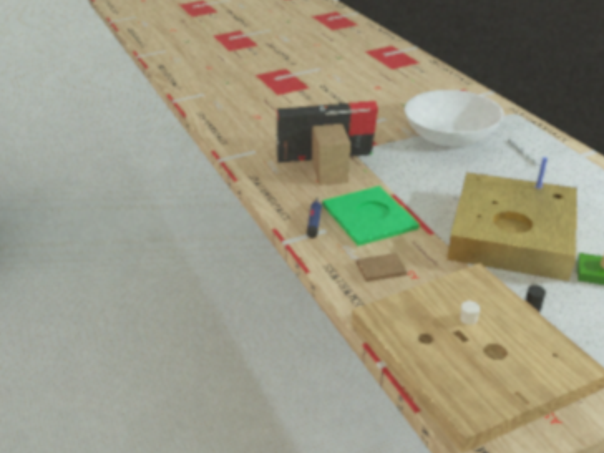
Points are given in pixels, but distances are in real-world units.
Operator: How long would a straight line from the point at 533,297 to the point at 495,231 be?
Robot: 4.5 in.
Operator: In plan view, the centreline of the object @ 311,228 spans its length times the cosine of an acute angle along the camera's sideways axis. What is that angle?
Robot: 85°.
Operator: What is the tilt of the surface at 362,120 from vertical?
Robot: 12°.
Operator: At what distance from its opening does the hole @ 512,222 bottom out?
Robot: 0.5 in.
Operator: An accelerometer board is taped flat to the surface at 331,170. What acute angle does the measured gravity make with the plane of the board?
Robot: 0°.
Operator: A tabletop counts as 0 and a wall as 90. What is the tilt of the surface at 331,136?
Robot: 2°.
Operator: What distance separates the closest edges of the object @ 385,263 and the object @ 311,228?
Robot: 3.0 in.
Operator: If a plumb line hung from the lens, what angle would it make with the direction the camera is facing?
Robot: 54°.
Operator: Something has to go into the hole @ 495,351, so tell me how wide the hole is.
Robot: 1.0 in.
